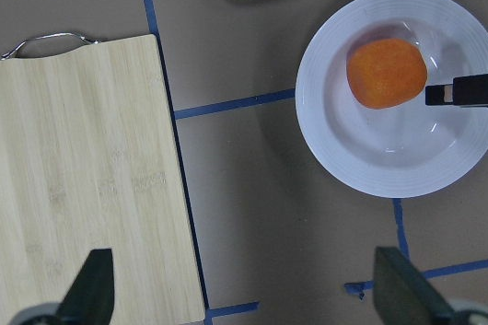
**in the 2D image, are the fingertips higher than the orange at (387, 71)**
no

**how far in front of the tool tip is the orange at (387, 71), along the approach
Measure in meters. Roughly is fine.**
0.27

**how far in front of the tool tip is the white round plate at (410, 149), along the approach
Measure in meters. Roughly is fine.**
0.32

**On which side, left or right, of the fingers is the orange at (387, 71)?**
right

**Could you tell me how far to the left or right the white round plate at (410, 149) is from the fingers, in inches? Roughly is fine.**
8 to the right

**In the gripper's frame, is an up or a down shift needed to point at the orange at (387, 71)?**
up

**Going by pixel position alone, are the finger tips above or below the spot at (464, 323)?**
above

